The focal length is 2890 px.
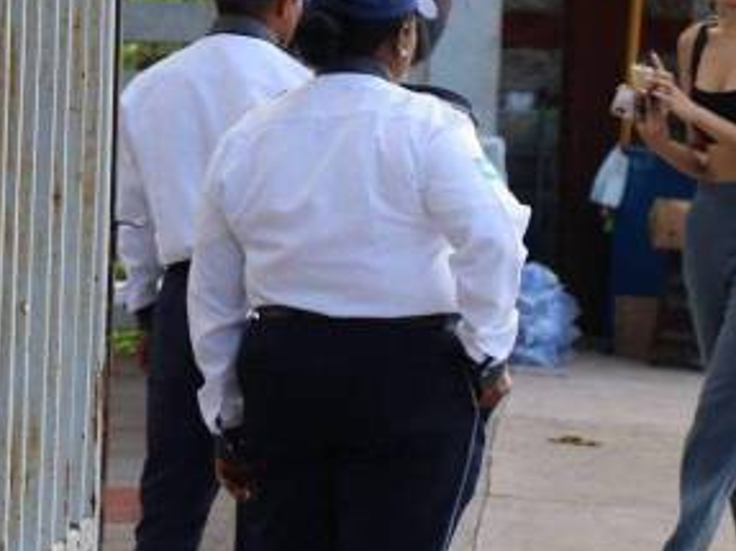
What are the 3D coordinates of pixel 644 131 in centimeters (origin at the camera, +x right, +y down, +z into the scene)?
(75, -39, 782)

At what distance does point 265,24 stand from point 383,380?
1385mm

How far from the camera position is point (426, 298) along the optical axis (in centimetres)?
536

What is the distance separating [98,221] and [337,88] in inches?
20.8

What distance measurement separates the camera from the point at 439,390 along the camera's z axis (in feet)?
17.6

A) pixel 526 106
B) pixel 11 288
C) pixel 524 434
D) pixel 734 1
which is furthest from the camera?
pixel 526 106

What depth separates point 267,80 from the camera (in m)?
6.37

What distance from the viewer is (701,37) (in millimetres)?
8002

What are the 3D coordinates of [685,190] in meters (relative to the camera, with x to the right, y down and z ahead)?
(1.71, -0.45, 15.51)

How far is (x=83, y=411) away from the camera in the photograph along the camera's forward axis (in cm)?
550

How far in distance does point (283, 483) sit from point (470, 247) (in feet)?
1.97

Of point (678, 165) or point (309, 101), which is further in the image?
point (678, 165)

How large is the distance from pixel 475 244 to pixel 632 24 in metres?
11.0

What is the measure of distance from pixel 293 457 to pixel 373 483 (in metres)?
0.17

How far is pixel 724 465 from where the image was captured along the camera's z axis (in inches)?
301

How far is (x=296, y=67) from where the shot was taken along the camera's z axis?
6.41 metres

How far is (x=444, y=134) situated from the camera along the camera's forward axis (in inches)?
212

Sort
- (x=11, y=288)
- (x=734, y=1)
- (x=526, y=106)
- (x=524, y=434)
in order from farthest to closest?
(x=526, y=106) > (x=524, y=434) > (x=734, y=1) > (x=11, y=288)

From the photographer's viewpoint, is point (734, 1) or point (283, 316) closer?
point (283, 316)

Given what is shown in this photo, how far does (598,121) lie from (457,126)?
1191 centimetres

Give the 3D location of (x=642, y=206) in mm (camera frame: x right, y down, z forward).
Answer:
(1483, -374, 15616)

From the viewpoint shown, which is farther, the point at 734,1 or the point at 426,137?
the point at 734,1

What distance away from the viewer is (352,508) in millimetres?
5413
